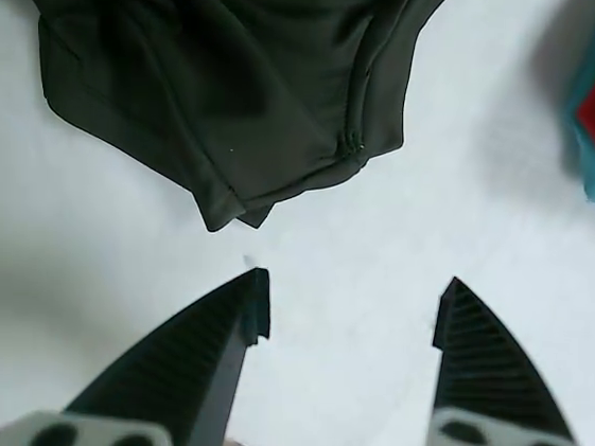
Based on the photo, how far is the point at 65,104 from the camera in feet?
0.644

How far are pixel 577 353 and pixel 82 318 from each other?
25.2 cm

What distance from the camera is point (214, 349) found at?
0.101 metres

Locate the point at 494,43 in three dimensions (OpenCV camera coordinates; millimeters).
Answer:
(82, -75, 200)

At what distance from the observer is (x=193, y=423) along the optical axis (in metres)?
0.082

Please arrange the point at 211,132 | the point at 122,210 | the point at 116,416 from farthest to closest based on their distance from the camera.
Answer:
the point at 122,210 → the point at 211,132 → the point at 116,416

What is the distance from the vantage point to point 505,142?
214 millimetres

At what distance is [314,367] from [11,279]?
15.5cm

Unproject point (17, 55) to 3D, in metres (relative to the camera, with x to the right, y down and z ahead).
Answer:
(-0.117, -0.070, 0.199)

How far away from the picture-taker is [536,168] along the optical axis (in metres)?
0.218

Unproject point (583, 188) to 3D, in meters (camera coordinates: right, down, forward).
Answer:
(0.127, -0.016, 0.213)

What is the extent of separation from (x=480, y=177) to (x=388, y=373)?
11.0 centimetres

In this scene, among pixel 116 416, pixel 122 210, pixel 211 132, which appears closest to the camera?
pixel 116 416

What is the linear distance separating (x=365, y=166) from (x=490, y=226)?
6.7 cm

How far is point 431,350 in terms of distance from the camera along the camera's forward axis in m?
0.247

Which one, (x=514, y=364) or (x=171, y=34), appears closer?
(x=514, y=364)

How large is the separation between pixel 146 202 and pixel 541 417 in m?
0.182

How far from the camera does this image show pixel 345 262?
0.231m

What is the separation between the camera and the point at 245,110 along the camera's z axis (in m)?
0.179

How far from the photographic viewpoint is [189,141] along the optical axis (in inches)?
7.01

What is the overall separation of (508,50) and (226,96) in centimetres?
12.0

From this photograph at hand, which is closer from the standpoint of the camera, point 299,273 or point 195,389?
point 195,389

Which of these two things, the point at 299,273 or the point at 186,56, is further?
the point at 299,273
